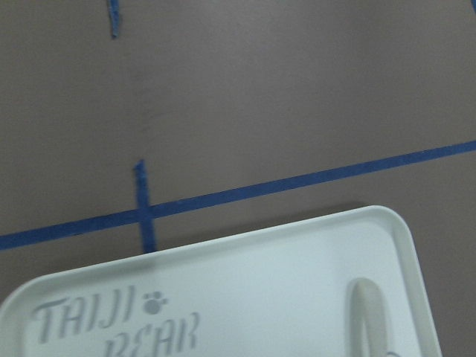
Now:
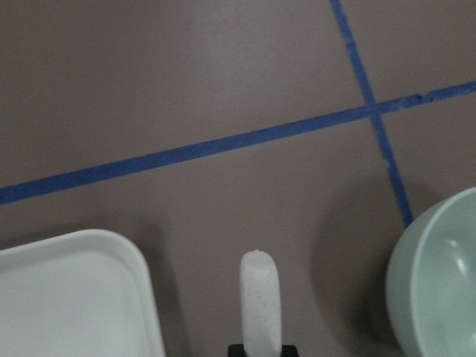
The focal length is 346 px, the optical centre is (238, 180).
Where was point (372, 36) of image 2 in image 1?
out of view
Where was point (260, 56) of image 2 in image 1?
[448, 86]
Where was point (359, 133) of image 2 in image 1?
out of view
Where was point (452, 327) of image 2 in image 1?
out of view
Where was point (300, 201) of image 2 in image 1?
out of view
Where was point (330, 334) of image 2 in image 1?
out of view
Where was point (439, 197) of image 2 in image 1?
out of view
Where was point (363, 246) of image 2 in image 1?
out of view
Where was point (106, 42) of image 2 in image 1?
[345, 68]
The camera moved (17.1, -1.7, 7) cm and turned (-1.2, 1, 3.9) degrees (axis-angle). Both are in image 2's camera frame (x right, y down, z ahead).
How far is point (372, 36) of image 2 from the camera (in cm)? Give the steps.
Same point in image 1: out of view, so can't triangulate
Estimated depth: about 28.8 cm
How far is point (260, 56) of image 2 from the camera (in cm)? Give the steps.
Same point in image 1: (448, 86)
Lens distortion: small
Without the rotation = (448, 86) rotated by (1.2, -1, -3.9) degrees = (434, 65)
Disparity in x = 434 - 260 = 174 px
Pixels from centre = 434 - 238 = 196 px
Depth = (focal length * move right - pixels from centre * move ahead) / disparity = (346 * 17.1 - 196 * 7) / 174 = (5916.6 - 1372) / 174 = 4544.6 / 174 = 26.1 cm
